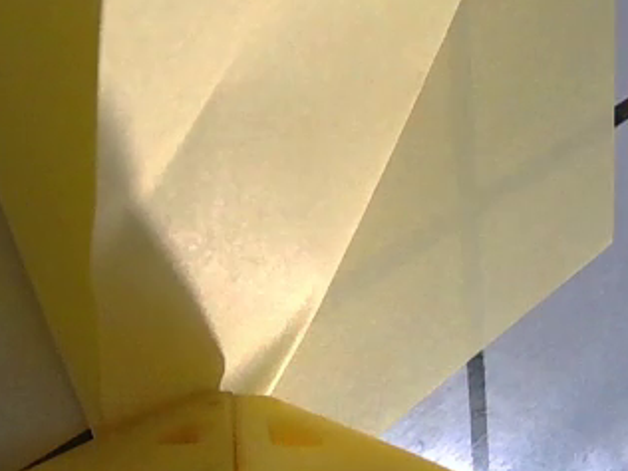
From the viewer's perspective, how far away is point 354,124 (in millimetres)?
94

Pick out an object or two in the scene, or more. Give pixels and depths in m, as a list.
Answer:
- creased paper (356, 106): 0.094 m

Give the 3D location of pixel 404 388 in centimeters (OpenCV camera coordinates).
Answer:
(1.3, 2.2, 12.0)

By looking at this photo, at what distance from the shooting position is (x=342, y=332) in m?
0.11

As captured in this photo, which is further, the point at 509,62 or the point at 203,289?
the point at 509,62

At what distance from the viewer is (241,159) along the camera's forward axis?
0.08 metres

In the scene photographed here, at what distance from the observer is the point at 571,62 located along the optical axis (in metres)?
0.12

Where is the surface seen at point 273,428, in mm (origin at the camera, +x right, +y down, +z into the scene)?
(-4, 20, 85)

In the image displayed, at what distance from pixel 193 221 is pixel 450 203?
0.145 ft

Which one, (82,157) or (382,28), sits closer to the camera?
(82,157)

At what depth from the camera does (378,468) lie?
7.7 centimetres

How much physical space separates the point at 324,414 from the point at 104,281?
44mm

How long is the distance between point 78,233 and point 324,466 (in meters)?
0.03

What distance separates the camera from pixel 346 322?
106mm

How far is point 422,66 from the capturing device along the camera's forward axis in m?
0.10

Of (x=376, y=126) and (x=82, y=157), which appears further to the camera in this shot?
(x=376, y=126)

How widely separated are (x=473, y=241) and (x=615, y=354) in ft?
0.20

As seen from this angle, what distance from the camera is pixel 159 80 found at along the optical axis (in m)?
0.07
